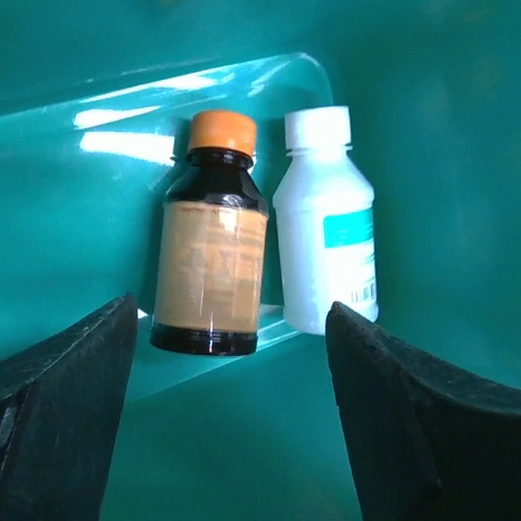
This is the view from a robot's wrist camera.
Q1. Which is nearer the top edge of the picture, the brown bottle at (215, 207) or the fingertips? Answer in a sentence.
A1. The brown bottle at (215, 207) is nearer the top of the picture than the fingertips.

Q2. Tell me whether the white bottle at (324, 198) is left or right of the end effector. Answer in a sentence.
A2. The side of the gripper that the white bottle at (324, 198) is on is the right.

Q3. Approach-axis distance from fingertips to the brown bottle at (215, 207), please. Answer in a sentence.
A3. Looking down the gripper's axis, the fingertips are behind the brown bottle at (215, 207) by 44 millimetres.

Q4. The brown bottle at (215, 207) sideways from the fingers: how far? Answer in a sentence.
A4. The sideways correction needed to align the end effector with the brown bottle at (215, 207) is 6 millimetres to the left.

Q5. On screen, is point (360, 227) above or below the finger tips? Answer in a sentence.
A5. In the photo, point (360, 227) is above the finger tips.

